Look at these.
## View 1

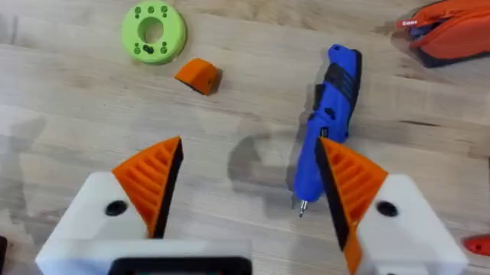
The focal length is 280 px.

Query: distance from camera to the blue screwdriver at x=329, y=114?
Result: 349 millimetres
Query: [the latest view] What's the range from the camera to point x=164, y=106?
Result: 406 millimetres
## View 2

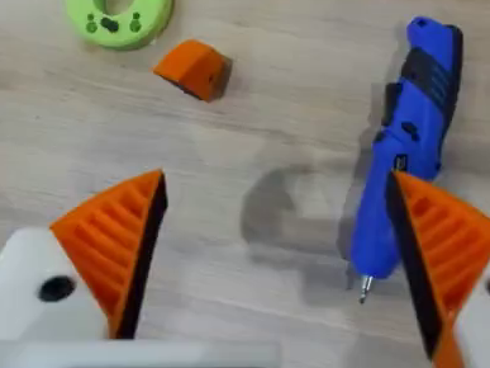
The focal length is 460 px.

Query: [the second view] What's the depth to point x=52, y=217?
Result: 425 millimetres
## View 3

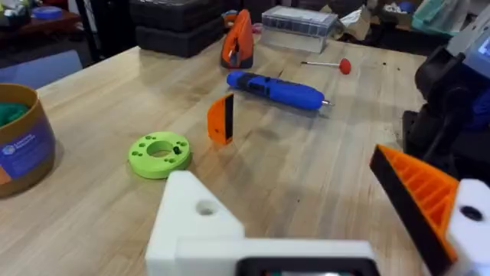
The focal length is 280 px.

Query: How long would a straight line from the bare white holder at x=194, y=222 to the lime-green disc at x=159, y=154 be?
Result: 320 millimetres
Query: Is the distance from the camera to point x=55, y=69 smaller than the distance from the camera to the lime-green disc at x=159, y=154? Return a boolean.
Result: False
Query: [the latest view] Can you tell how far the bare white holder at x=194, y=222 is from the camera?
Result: 123 millimetres
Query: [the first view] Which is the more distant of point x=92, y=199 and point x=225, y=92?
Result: Point x=225, y=92
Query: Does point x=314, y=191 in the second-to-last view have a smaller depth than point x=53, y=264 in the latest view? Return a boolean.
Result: False
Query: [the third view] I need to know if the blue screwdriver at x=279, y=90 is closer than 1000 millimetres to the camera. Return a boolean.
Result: True
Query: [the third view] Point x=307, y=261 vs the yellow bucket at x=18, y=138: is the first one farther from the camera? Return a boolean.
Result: False
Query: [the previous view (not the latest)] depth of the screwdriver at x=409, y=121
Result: 340 millimetres
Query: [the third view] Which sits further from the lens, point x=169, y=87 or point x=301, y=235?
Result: Point x=169, y=87
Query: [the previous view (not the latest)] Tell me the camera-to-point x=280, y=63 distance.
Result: 391 millimetres
